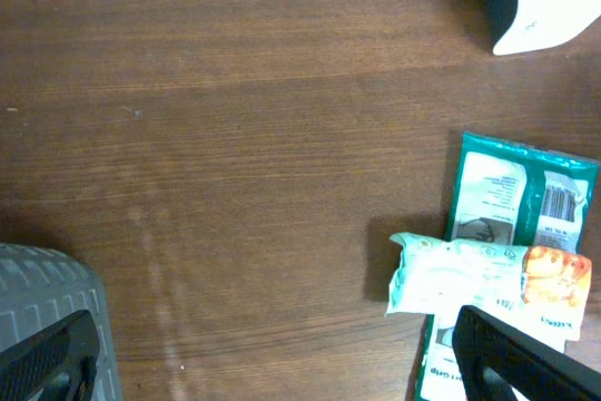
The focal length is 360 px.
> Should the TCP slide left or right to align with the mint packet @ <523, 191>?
My answer: right.
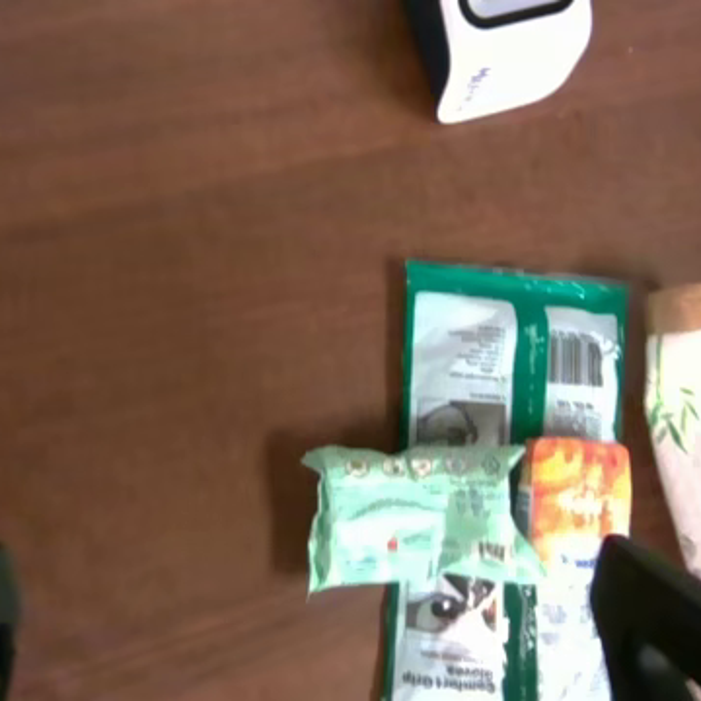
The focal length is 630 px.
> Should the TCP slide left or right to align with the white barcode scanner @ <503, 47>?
My answer: right.
